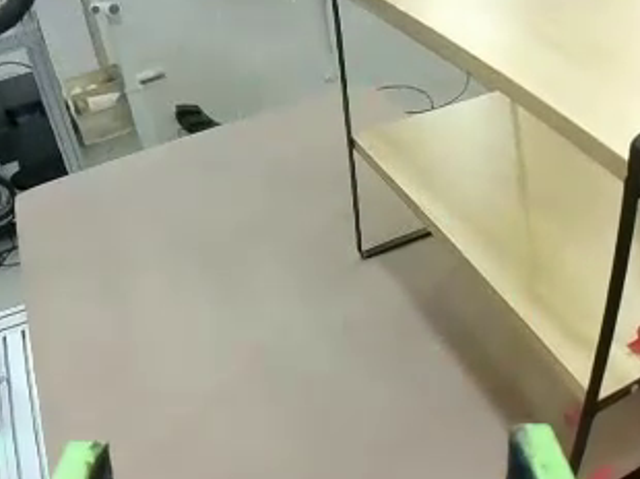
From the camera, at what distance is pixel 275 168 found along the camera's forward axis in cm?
103.3

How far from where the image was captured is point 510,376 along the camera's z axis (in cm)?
70.0

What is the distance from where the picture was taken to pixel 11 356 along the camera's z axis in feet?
3.25

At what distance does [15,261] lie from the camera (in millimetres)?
2361

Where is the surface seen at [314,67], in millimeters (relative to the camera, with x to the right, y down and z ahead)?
(-17, -739, 3157)

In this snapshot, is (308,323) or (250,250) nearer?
(308,323)

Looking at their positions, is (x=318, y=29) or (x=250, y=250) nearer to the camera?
(x=250, y=250)

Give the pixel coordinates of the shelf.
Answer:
(574, 62)

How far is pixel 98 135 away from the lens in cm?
290.3

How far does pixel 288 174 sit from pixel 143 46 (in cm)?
283.3

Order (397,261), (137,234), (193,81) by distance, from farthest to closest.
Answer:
(193,81) → (137,234) → (397,261)

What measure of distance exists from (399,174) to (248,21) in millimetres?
3169

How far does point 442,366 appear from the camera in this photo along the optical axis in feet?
2.37

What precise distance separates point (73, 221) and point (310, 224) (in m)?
0.33

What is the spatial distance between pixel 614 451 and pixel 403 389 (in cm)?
20.9

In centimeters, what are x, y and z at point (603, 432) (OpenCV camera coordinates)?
(26.0, 17.5, 63.3)

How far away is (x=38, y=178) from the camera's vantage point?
7.983 ft

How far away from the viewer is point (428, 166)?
706 millimetres
